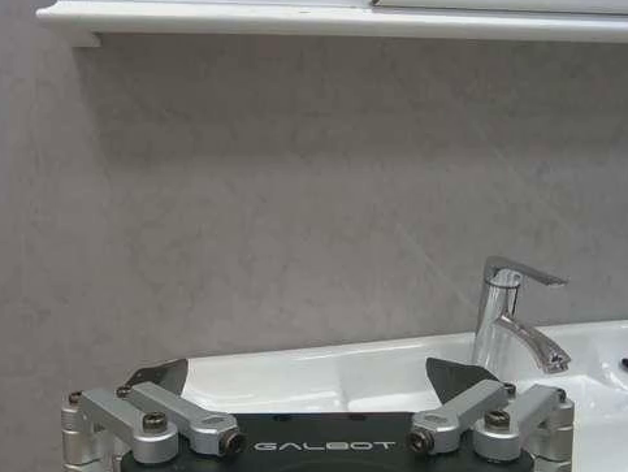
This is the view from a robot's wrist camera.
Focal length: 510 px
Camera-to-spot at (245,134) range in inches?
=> approx. 23.1 inches
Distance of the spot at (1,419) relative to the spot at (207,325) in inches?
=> approx. 10.7 inches
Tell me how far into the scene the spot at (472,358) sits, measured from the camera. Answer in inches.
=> approx. 25.6 inches
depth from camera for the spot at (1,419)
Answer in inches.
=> approx. 23.1 inches
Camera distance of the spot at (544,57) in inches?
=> approx. 25.8 inches
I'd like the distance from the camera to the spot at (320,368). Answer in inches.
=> approx. 25.2 inches
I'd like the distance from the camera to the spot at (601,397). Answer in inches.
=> approx. 27.2 inches
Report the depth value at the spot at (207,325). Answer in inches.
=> approx. 24.6 inches
